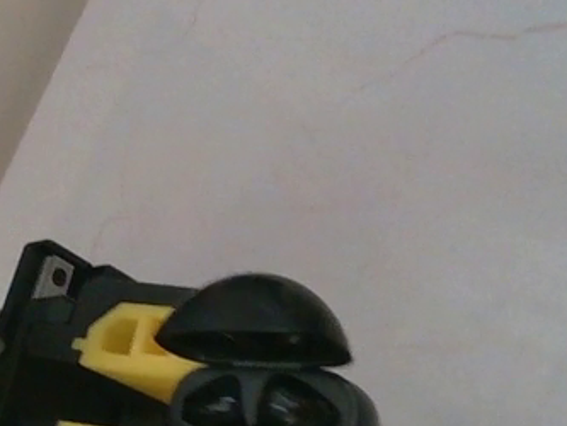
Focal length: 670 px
I need to know which of the spot at 63,128 and the spot at 154,172 is farther from the camera.
The spot at 63,128.
which one is more distant the spot at 123,299 or the spot at 188,28
The spot at 188,28.
Is the spot at 109,65 farther from the camera than the spot at 58,358? Reply YES or NO.
YES.
What's the depth of the spot at 75,137 in this frame, in metres?
0.571 meters.
Measure the straight-line distance from the spot at 188,28 to the spot at 123,299. Give it in metres.
0.383 meters.
Estimate the true distance between the spot at 58,358 and the spot at 109,65. Give it in metres.
0.442 meters.
Distance from the spot at 154,172 to the spot at 63,128, in metres?
0.155 meters.
